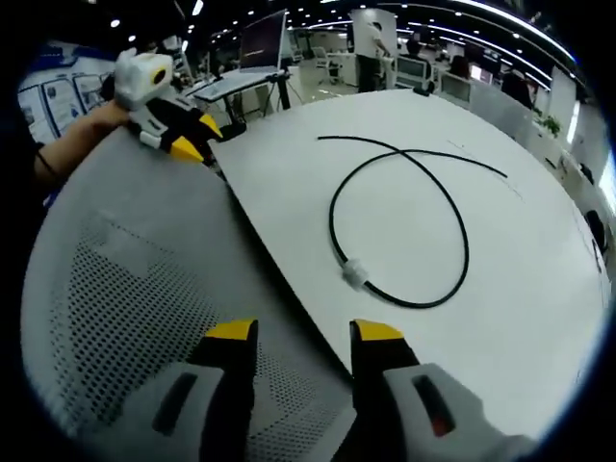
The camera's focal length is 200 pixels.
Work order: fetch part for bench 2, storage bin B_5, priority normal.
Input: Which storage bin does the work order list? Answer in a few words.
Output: Bin B_5
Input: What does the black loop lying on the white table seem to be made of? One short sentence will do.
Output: It seems to be made of flexible black plastic or rubber.
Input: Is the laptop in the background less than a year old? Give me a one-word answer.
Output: Unknown
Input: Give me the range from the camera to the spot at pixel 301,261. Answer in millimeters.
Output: Estimated at 267 mm.
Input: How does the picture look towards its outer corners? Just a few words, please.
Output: Dark, with fisheye distortion
